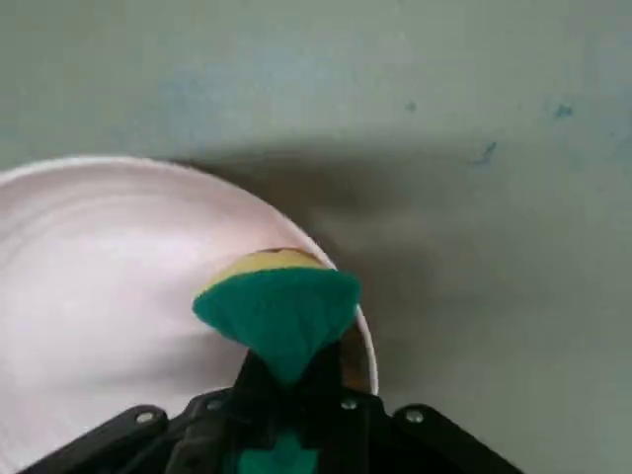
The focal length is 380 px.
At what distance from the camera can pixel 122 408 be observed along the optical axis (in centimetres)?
17.8

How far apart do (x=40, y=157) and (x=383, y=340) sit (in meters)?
0.164

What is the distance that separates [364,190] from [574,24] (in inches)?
3.90

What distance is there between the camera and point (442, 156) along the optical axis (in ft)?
0.506

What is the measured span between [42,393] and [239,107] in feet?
0.518

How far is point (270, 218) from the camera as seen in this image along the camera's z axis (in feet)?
0.488

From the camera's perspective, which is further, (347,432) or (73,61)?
(73,61)

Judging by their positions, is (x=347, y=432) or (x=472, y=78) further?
(x=472, y=78)

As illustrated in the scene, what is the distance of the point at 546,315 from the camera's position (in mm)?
172

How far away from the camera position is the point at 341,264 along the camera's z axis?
0.165 m

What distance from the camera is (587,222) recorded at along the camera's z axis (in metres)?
0.161

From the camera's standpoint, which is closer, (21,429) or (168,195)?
(168,195)

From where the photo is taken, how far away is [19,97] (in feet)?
0.482

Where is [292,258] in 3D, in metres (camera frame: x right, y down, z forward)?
(-0.010, 0.006, 0.145)

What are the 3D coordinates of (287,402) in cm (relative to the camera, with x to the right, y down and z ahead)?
(-0.9, 4.7, 11.2)

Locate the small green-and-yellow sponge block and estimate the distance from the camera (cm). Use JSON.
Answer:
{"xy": [279, 314], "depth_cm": 13.0}

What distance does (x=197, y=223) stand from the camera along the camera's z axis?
0.154 metres
